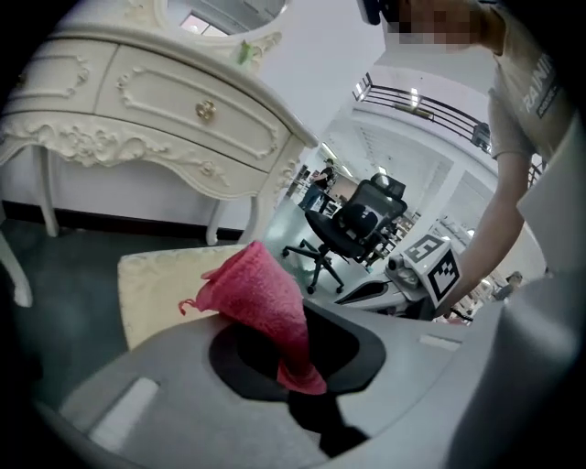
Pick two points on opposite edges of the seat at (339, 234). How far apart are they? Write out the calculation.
Actual size ≈ 56.4 cm
Endpoints: (311, 212), (364, 253)
Size in the image = √((364 − 311)² + (253 − 212)²) = 67 px
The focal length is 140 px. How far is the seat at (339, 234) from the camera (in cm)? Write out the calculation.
Depth = focal length × actual size / size in the image = 140 × 56.4 / 67 = 117.9 cm
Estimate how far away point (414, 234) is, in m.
1.81
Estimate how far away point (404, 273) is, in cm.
16.6
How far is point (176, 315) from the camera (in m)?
0.14
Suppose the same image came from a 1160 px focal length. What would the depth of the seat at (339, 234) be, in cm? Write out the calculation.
Depth = focal length × actual size / size in the image = 1160 × 56.4 / 67 = 976.5 cm
